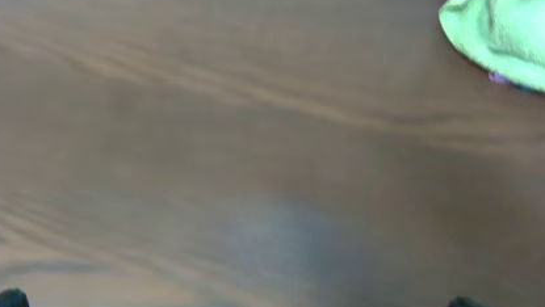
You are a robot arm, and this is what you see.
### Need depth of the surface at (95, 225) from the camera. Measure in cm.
Approximately 32.0 centimetres.

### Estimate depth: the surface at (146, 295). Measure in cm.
Approximately 29.3 centimetres.

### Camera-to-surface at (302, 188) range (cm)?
Approximately 34.9 centimetres.

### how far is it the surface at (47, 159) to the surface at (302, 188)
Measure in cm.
Approximately 21.9 centimetres.

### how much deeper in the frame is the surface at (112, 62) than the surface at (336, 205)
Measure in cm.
Approximately 7.4 centimetres.

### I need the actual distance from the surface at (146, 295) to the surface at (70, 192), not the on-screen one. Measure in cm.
Approximately 11.1 centimetres.

